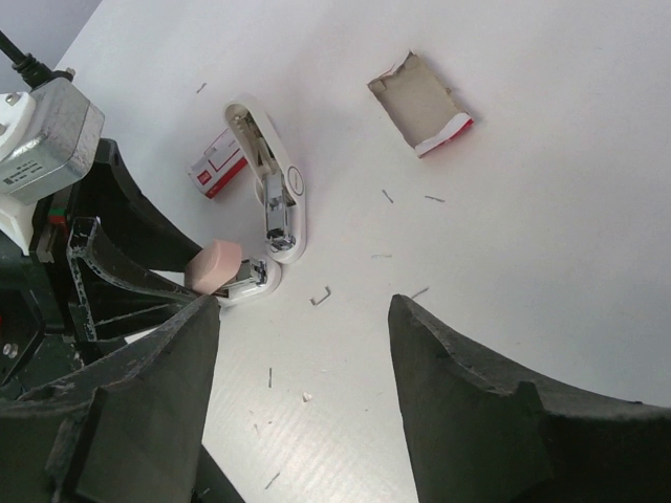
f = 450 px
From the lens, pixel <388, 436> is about 23.7cm away.
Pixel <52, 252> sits 20.5cm from the camera.
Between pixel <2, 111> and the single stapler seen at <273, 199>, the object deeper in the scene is the single stapler seen at <273, 199>.
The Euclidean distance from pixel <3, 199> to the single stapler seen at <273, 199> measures 15.6cm.
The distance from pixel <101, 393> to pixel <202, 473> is 24.5cm.
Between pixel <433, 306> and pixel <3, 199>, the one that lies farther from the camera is pixel <433, 306>.
